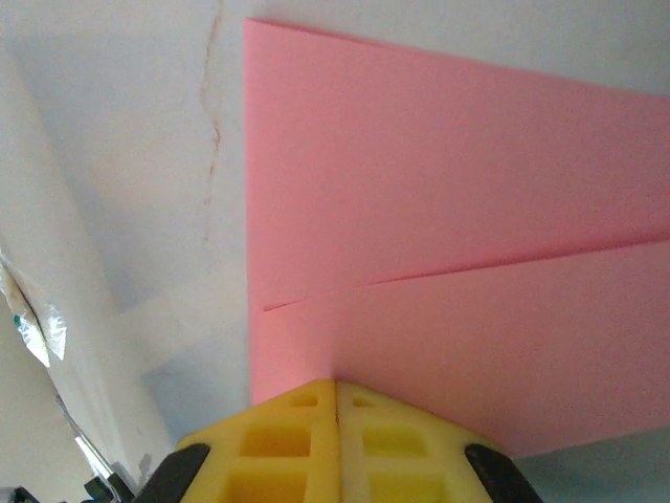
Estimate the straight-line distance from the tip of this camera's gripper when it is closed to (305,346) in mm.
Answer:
14

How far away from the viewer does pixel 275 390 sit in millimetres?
111

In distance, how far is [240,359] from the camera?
0.12m

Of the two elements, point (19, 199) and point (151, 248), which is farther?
point (19, 199)

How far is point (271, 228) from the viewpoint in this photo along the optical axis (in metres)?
0.09

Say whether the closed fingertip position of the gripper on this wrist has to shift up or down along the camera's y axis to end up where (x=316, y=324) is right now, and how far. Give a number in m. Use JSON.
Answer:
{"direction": "up", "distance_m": 0.018}

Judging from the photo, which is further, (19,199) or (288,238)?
(19,199)

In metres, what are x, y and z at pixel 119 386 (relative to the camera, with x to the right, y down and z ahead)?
(-0.137, 0.087, 0.263)

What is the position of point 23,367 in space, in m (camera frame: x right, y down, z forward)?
(-0.442, 0.165, 0.581)

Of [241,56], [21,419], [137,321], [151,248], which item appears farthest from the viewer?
[21,419]

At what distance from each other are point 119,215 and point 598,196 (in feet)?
0.47

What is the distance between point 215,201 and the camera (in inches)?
3.87

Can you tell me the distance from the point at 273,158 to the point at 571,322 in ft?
0.19

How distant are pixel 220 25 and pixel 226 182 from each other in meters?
0.03

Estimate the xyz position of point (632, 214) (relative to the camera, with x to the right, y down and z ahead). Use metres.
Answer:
(0.034, -0.004, 0.047)

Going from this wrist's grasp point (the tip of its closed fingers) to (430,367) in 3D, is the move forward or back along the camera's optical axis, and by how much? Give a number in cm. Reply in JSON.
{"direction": "back", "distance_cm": 1.9}

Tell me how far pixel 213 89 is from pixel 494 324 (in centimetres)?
6.9

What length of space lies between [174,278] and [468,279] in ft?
0.33

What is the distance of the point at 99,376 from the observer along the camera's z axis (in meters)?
0.30

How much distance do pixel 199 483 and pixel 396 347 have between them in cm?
4.0

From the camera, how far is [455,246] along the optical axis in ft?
0.21

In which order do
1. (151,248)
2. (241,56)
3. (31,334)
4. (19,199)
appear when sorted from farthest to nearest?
(31,334)
(19,199)
(151,248)
(241,56)

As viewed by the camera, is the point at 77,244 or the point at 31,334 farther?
the point at 31,334

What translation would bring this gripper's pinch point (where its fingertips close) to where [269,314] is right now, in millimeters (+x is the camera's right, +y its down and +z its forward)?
(-17, -18, 6)

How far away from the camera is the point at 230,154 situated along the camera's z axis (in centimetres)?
8.7

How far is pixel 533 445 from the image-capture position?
0.217 ft

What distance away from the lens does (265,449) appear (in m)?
0.07
